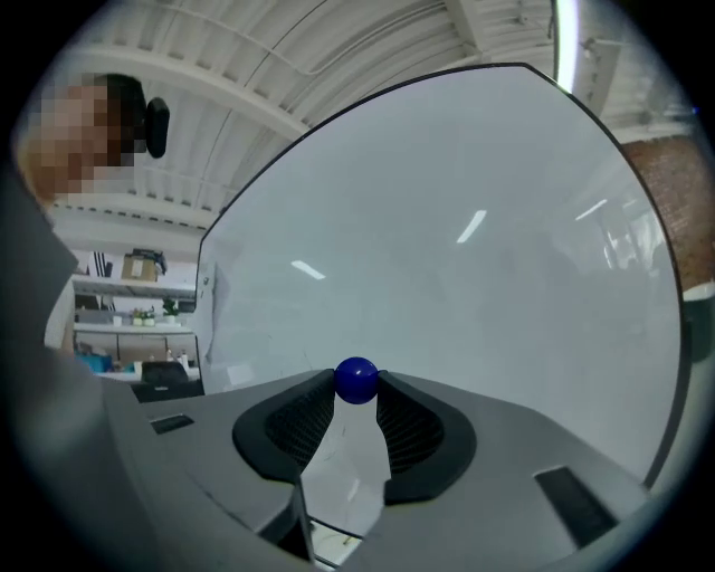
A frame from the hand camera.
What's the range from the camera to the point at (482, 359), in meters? 0.132
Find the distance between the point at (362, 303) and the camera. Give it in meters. 0.196
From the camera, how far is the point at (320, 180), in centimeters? 25.9
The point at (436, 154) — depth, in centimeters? 17.4
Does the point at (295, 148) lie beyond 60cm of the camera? no
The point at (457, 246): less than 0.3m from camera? yes
